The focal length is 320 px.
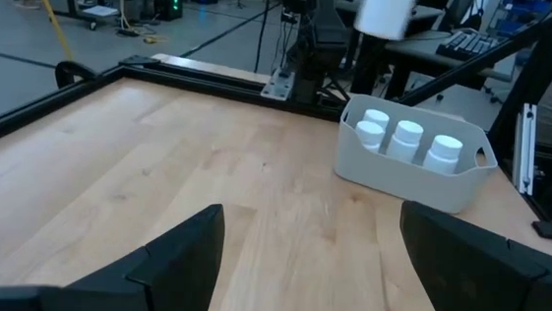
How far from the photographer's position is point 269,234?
1.101 feet

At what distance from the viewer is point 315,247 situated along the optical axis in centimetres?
32.9

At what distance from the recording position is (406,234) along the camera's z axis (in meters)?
0.101

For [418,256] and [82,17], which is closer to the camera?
[418,256]

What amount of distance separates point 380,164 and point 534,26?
0.340m

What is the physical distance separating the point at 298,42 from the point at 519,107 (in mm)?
387

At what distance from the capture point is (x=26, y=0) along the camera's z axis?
3822mm

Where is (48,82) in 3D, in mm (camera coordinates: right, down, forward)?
(-1739, -561, 2450)

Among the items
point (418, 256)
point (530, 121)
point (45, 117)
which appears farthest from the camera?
point (530, 121)

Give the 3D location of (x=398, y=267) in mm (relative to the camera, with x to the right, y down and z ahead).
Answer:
(124, 114, 321)

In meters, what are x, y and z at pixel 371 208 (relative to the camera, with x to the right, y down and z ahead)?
(0.119, 0.066, 0.394)

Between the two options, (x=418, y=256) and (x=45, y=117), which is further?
(x=45, y=117)

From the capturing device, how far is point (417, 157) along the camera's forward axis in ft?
1.626

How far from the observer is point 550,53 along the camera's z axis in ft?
1.560

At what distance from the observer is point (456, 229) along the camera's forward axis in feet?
0.261

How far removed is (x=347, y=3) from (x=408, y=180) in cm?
85.7

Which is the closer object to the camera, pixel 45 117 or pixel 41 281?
pixel 41 281

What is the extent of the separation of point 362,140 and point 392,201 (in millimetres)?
88

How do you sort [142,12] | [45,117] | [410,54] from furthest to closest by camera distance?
[142,12] → [410,54] → [45,117]

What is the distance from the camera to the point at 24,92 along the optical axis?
2258 mm

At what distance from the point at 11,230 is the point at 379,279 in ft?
1.144

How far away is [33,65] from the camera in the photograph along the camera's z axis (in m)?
2.663

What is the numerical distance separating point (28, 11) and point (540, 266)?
5192 mm
